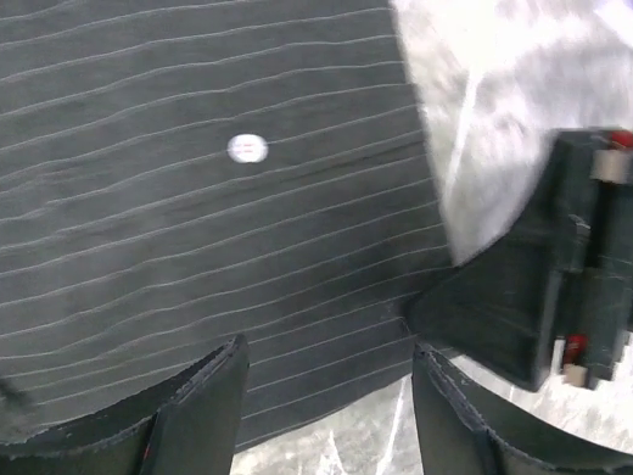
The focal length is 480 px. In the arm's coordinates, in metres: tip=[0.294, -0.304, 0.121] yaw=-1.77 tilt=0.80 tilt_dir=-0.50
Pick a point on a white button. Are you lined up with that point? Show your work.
White button: at (245, 146)
Spot straight below the gripper: (281, 306)
Error right in the image ≈ -0.017 m
Error up in the image ≈ 0.078 m
Image right, in the arm's axes = (cos(yaw), sin(yaw)) = (cos(-1.77), sin(-1.77)) = (-0.198, -0.980)
Image up, in the arm's axes = (-sin(yaw), cos(yaw)) = (0.980, -0.198)
Move = error right · image right + error up · image up = -0.017 · (-0.198, -0.980) + 0.078 · (0.980, -0.198) = (0.080, 0.001) m
New position = tip + move = (0.294, -0.304) + (0.080, 0.001) = (0.374, -0.303) m
Distance to move = √(0.080² + 0.001²) = 0.080 m
Lined up (within 0.02 m)? 0.080 ≥ 0.02, so no
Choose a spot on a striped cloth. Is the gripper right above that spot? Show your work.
Striped cloth: at (123, 246)
Spot straight below the gripper: (281, 306)
Error right in the image ≈ -0.073 m
Error up in the image ≈ 0.029 m
Image right, in the arm's axes = (cos(yaw), sin(yaw)) = (cos(-1.77), sin(-1.77)) = (-0.198, -0.980)
Image up, in the arm's axes = (-sin(yaw), cos(yaw)) = (0.980, -0.198)
Move = error right · image right + error up · image up = -0.073 · (-0.198, -0.980) + 0.029 · (0.980, -0.198) = (0.043, 0.066) m
New position = tip + move = (0.294, -0.304) + (0.043, 0.066) = (0.337, -0.238) m
Distance to move = √(0.043² + 0.066²) = 0.079 m
Lined up (within 0.02 m)? 0.079 ≥ 0.02, so no
